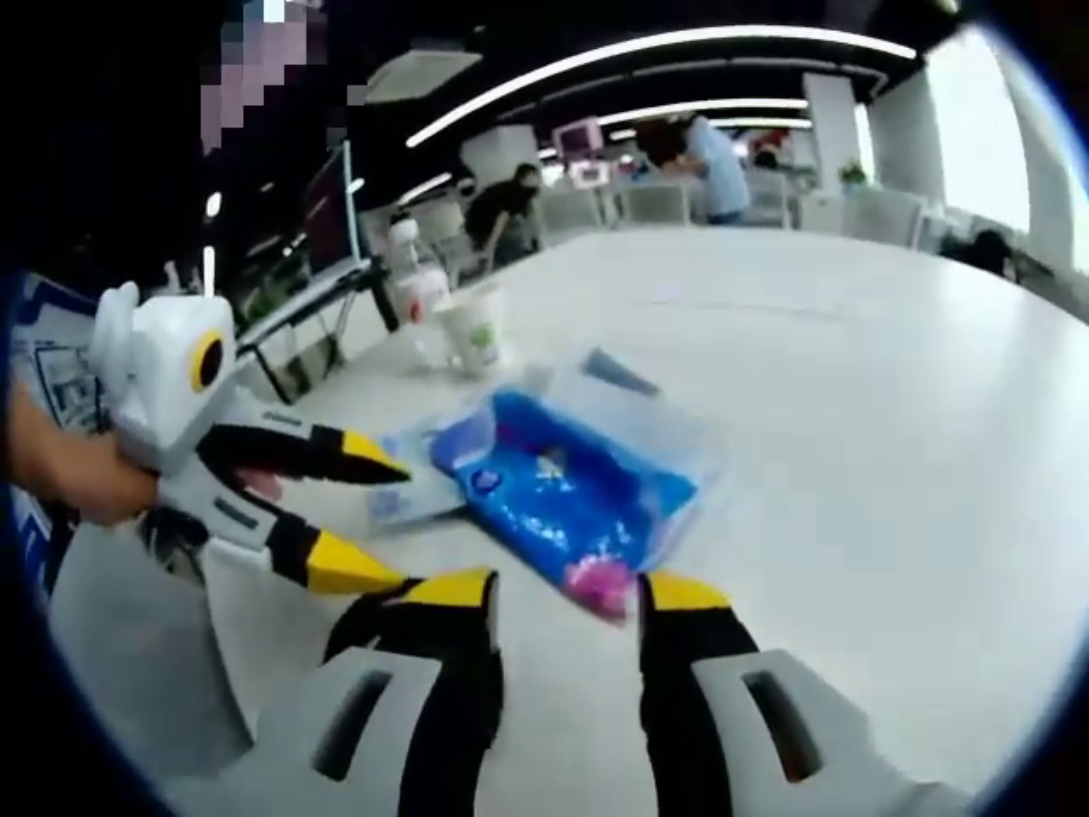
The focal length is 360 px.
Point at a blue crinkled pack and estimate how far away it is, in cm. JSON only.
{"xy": [569, 497], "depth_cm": 18.3}
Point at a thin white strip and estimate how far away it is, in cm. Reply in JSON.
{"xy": [439, 179], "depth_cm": 461.1}
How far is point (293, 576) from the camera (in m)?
0.113
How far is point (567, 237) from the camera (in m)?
2.477
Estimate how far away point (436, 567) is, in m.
0.183
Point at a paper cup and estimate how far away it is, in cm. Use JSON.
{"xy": [470, 315], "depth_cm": 31.7}
